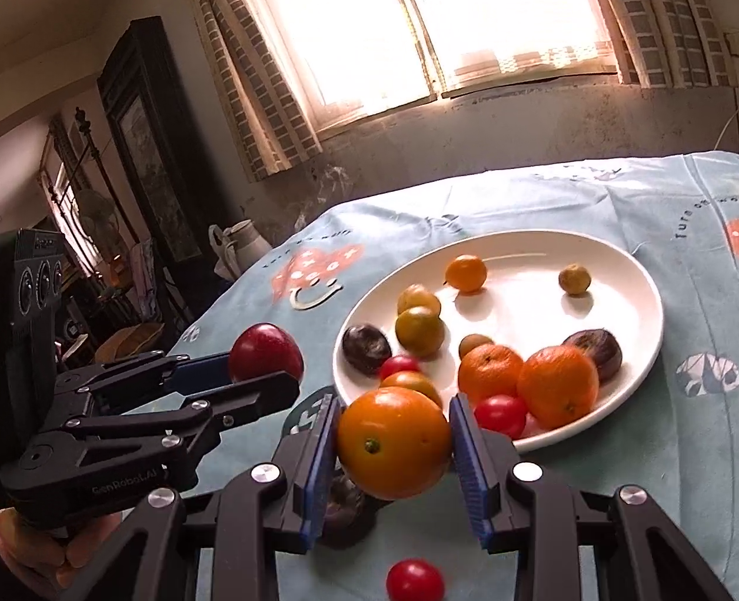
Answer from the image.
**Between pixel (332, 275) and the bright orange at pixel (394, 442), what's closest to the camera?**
bright orange at pixel (394, 442)

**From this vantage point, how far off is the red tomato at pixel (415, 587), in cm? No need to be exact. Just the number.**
13

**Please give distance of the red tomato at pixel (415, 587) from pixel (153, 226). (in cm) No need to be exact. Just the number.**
206

